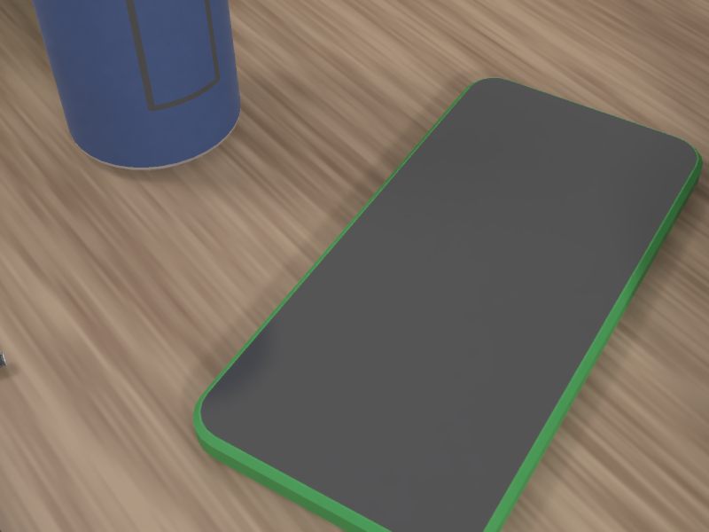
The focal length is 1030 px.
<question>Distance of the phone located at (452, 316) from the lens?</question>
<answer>about 25.7 cm</answer>
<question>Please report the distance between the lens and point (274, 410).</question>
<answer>about 23.9 cm</answer>
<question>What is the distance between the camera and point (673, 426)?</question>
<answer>about 24.4 cm</answer>
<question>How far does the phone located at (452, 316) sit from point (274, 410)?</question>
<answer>about 5.1 cm</answer>
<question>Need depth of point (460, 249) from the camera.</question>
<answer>about 27.3 cm</answer>
